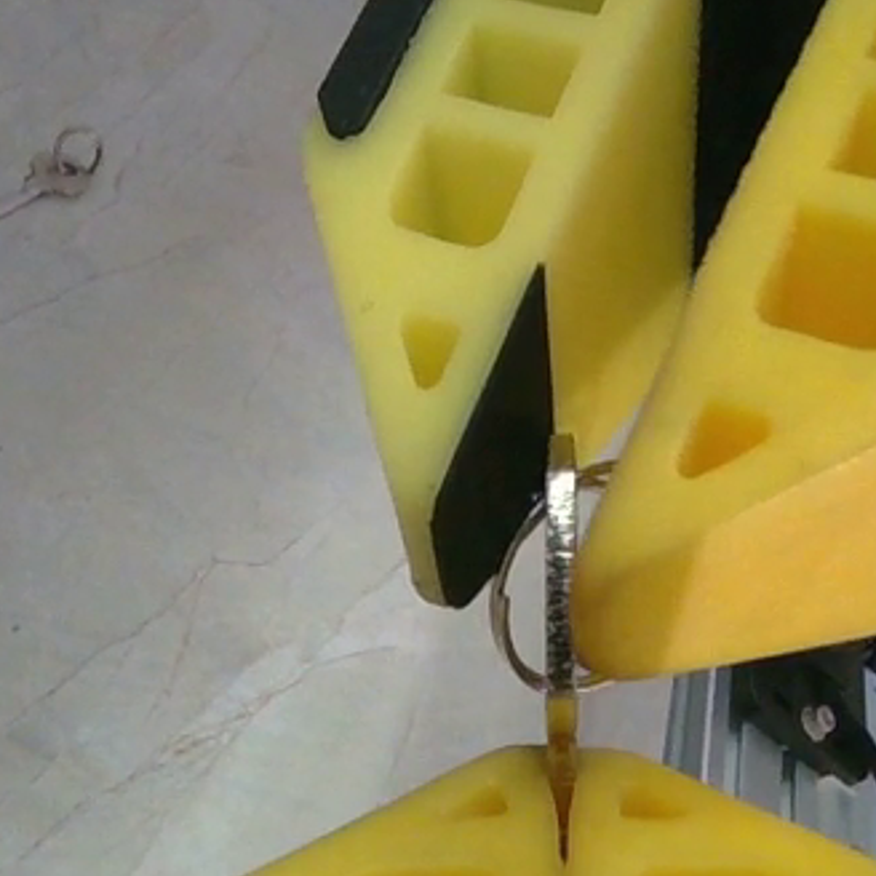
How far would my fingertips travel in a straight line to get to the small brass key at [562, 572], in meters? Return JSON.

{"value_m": 0.027}

